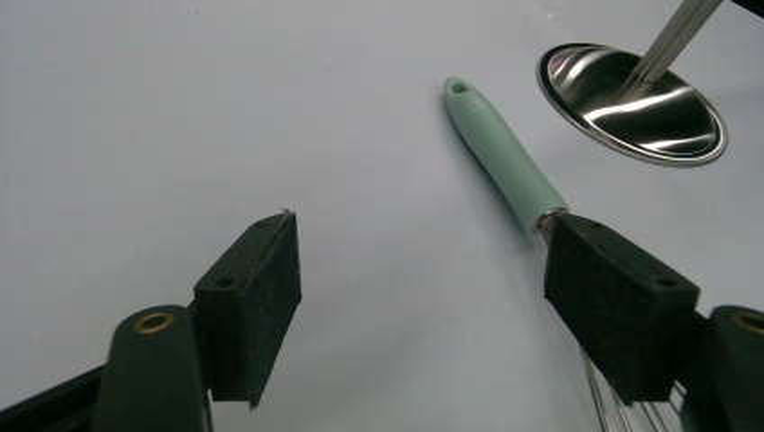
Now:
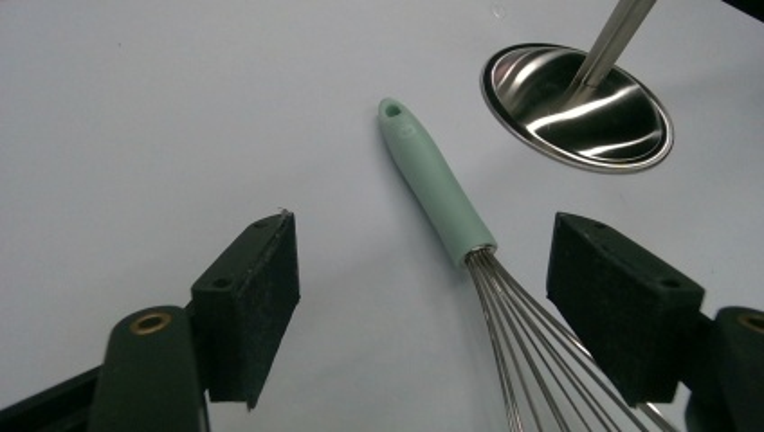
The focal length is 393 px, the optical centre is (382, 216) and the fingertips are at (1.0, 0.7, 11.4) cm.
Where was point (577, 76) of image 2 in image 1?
[634, 71]
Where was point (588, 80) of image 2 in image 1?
[645, 76]
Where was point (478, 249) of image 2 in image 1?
[550, 213]
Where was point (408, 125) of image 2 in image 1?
[476, 100]
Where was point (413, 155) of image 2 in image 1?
[482, 127]
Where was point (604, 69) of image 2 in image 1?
[662, 67]
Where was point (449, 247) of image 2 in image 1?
[518, 211]
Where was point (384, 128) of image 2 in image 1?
[450, 104]
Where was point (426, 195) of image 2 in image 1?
[495, 163]
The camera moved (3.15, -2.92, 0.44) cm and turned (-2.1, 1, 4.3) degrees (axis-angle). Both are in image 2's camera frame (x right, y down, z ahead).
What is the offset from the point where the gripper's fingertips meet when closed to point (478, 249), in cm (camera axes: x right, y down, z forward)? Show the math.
Same point in image 1: (550, 213)
Lens distortion: small
Without the rotation = (550, 213) rotated by (2.1, -1, -4.3) degrees = (541, 186)
Parallax in x = 541 − 478 = 63 px
Pixels from centre = 541 − 382 = 159 px
Depth = (focal length × move right − pixels from centre × move ahead) ÷ parallax = (393 × 3.15 − 159 × 0.44) ÷ 63 = (1237.95 − 69.96) ÷ 63 = 1167.99 ÷ 63 = 18.5 cm
Right of the camera = (x − centre x) × depth ÷ focal length = (478 − 382) × 18.5 ÷ 393 = 4.5 cm
Down from the camera = (y − centre y) × depth ÷ focal length = (249 − 216) × 18.5 ÷ 393 = 1.6 cm
Offset = (right, down, depth) − fingertips = (4.5, 1.6, 18.5) − (1.0, 0.7, 11.4) = (3.5, 0.9, 7.1) cm
Is that point where the fingertips would close? no
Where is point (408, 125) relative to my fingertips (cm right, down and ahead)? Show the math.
Same point in image 1: (476, 100)
Lens distortion: small
Without the rotation = (476, 100) rotated by (2.1, -1, -4.3) degrees = (460, 78)
Parallax in x = 460 − 408 = 52 px
Pixels from centre = 460 − 382 = 78 px
Depth = (focal length × move right − pixels from centre × move ahead) ÷ parallax = (393 × 3.15 − 78 × 0.44) ÷ 52 = (1237.95 − 34.32) ÷ 52 = 1203.63 ÷ 52 = 23.1 cm
Right of the camera = (x − centre x) × depth ÷ focal length = (408 − 382) × 23.1 ÷ 393 = 1.5 cm
Down from the camera = (y − centre y) × depth ÷ focal length = (125 − 216) × 23.1 ÷ 393 = -5.3 cm
Offset = (right, down, depth) − fingertips = (1.5, -5.3, 23.1) − (1.0, 0.7, 11.4) = (0.5, -6.0, 11.7) cm
Is that point where the fingertips would close? no
